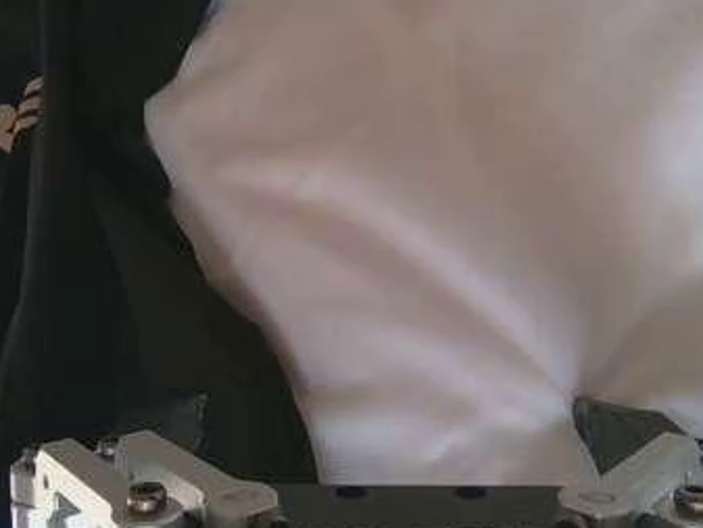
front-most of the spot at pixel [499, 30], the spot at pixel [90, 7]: spot at pixel [499, 30]
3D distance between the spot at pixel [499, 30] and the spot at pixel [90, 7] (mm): 302
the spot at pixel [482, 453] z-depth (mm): 222
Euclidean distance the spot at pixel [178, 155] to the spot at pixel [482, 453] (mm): 197
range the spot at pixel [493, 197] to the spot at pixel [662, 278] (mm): 55
